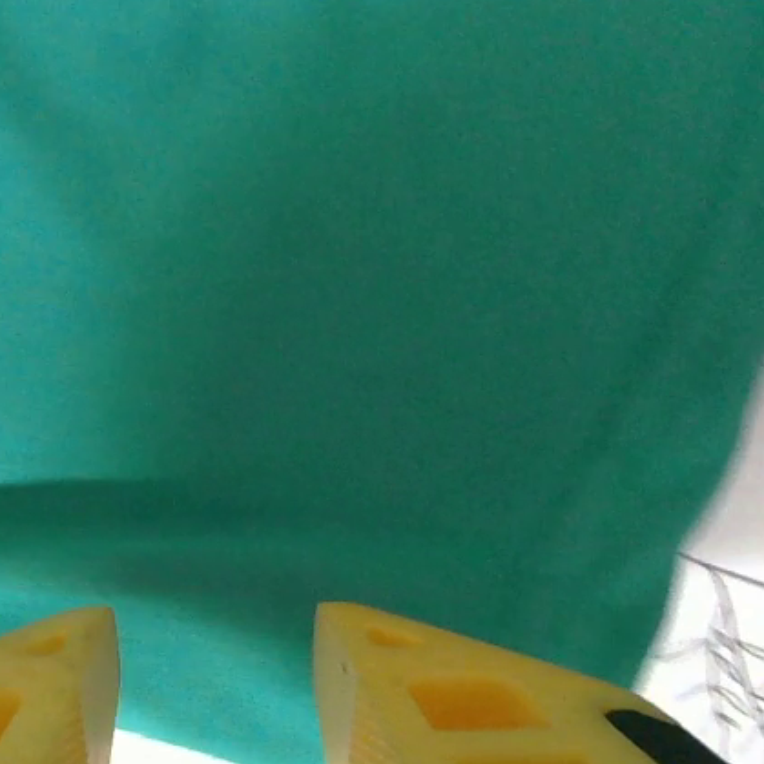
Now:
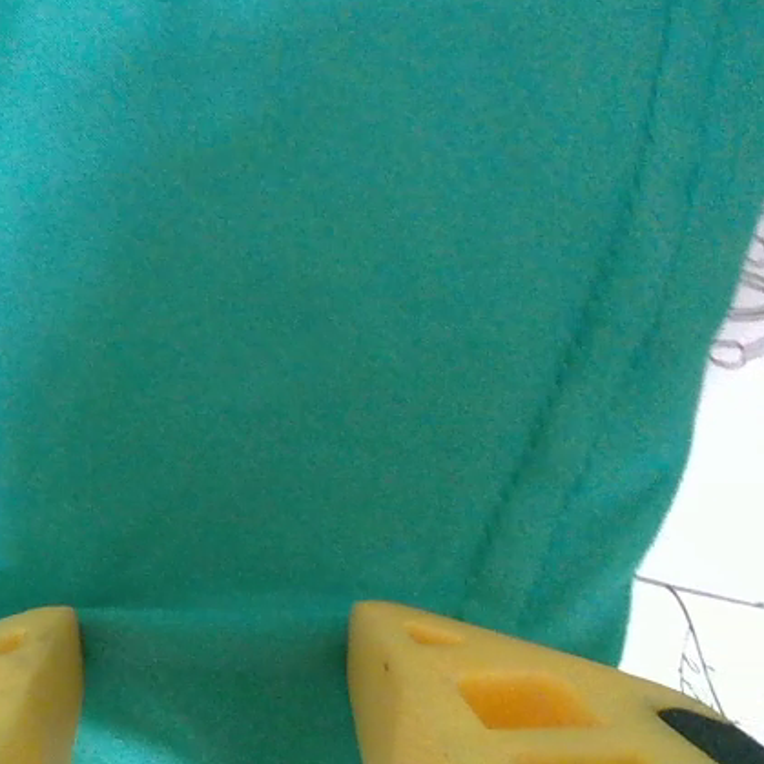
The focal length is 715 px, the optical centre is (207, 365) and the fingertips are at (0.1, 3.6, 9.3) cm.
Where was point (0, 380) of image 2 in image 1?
[148, 320]
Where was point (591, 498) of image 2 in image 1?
[642, 481]
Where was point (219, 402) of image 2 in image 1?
[331, 357]
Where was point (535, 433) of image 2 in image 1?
[601, 418]
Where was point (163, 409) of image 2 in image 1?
[281, 356]
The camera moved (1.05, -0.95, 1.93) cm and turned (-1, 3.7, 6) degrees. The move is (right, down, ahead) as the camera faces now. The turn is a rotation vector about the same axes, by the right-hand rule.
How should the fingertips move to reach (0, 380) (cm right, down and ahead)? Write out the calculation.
Match in image 1: (148, 320)
Lens distortion: small
Corrected for the turn = (148, 320) rotated by (1, -3.7, -6) degrees = (96, 316)
Shift in x = 96 − 0 = 96 px
Pixels from centre = 96 − 207 = -111 px
Depth = (focal length × move right − pixels from centre × move ahead) ÷ shift = (715 × 1.05 − (-111) × 1.93) ÷ 96 = (750.75 − (-214.23)) ÷ 96 = 964.98 ÷ 96 = 10.1 cm
Right of the camera = (x − centre x) × depth ÷ focal length = (0 − 207) × 10.1 ÷ 715 = -2.9 cm
Down from the camera = (y − centre y) × depth ÷ focal length = (380 − 365) × 10.1 ÷ 715 = 0.2 cm
From the fingertips = (right, down, depth) − fingertips = (-2.9, 0.2, 10.1) − (0.1, 3.6, 9.3) = (-3.0, -3.4, 0.8) cm
Between the fingers? no
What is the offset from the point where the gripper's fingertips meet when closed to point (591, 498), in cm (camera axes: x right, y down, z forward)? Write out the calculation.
Match in image 1: (642, 481)
Lens distortion: small
Corrected for the turn = (642, 481) rotated by (1, -3.7, -6) degrees = (589, 422)
Shift in y = 422 − 498 = -76 px
Pixels from centre = 422 − 365 = 57 px
Depth = (focal length × move down − pixels from centre × move ahead) ÷ shift = (715 × (-0.95) − 57 × 1.93) ÷ (-76) = (-679.25 − 110.01) ÷ (-76) = -789.26 ÷ (-76) = 10.4 cm
Right of the camera = (x − centre x) × depth ÷ focal length = (591 − 207) × 10.4 ÷ 715 = 5.6 cm
Down from the camera = (y − centre y) × depth ÷ focal length = (498 − 365) × 10.4 ÷ 715 = 1.9 cm
From the fingertips = (right, down, depth) − fingertips = (5.6, 1.9, 10.4) − (0.1, 3.6, 9.3) = (5.5, -1.7, 1.1) cm
Between the fingers? no
